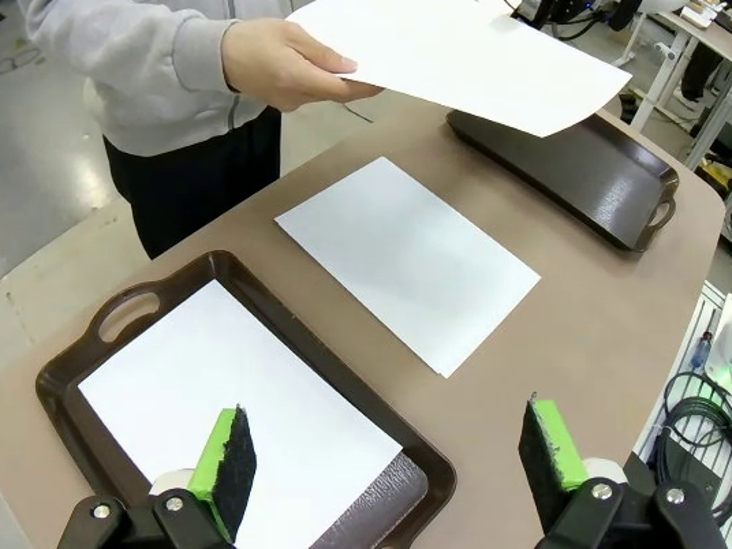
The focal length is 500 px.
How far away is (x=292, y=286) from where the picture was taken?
0.596 m

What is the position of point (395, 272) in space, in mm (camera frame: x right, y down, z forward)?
(37, -3, 625)

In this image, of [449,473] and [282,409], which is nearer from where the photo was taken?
[449,473]

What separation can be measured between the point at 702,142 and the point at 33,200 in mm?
2933

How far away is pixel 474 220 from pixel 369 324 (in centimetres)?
23.3

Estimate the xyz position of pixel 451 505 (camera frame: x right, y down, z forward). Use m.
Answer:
(0.087, 0.238, 0.464)

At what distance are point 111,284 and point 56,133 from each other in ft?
3.426

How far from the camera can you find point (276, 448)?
476 mm

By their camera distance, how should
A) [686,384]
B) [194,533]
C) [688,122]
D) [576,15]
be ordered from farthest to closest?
[688,122] → [686,384] → [576,15] → [194,533]

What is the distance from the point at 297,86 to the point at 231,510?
347 millimetres

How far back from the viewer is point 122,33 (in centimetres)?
40.1

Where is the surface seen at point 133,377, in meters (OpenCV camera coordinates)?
(-0.257, 0.115, 0.497)

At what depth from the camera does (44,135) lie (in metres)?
1.989

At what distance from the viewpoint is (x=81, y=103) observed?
2160mm

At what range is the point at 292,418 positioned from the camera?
19.53 inches

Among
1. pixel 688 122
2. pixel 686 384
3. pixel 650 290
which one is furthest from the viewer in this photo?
pixel 688 122

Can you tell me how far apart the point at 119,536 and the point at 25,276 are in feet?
6.199

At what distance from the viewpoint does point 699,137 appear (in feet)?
5.862

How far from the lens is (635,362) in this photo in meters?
0.584

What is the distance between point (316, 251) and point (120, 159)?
0.386 meters

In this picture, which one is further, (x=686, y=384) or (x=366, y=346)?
(x=686, y=384)

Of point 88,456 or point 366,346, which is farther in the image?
point 366,346

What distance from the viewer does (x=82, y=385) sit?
48.2 cm
